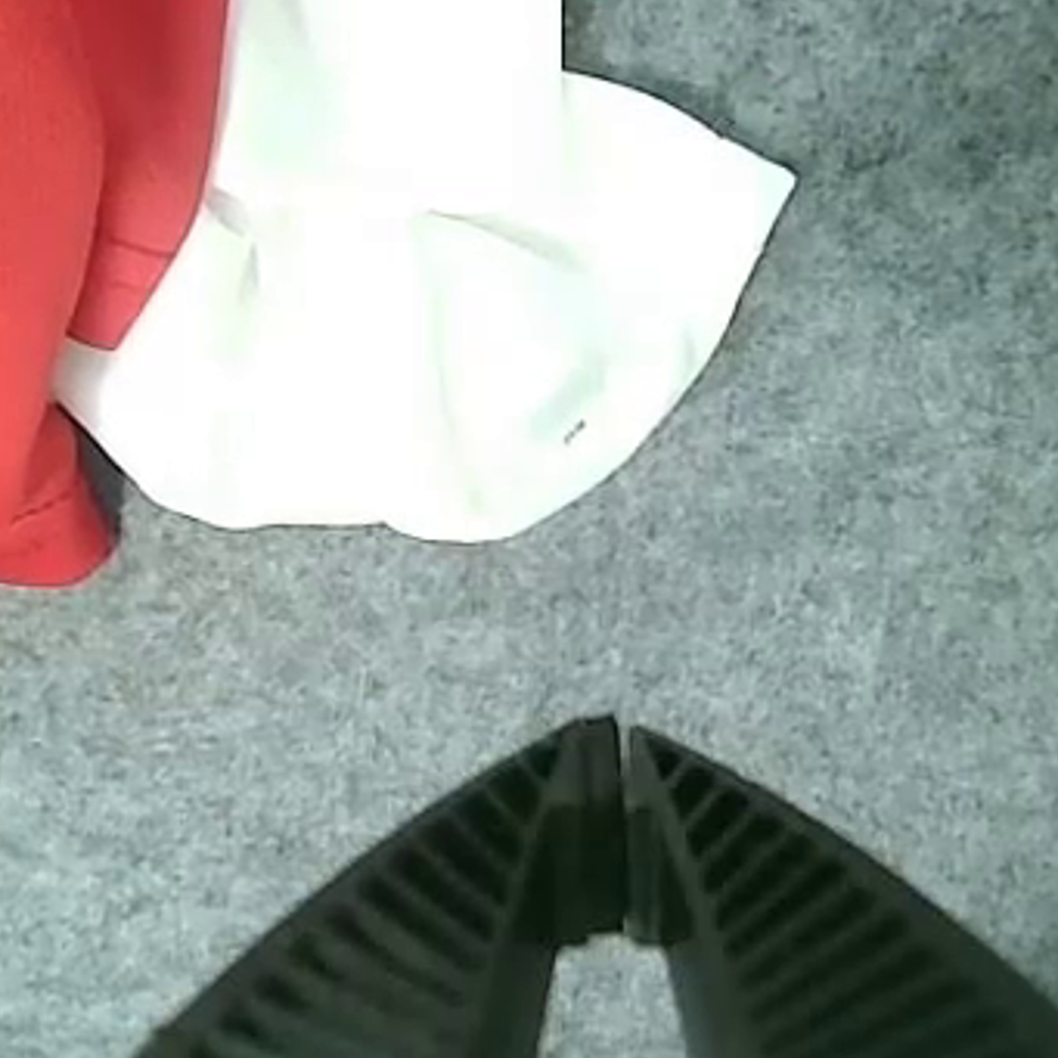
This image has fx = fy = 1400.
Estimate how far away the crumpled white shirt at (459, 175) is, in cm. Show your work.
True size ~ 7.7 cm
Opposite edges: (225, 93), (749, 277)
Size in pixels = sqrt((749 - 225)**2 + (277 - 93)**2) = 555 px
Distance = focal length * true size / size in pixels = 1400 * 7.7 / 555 = 19.4 cm
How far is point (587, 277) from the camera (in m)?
0.207
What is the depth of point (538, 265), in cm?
20.6
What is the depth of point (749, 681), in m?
0.231
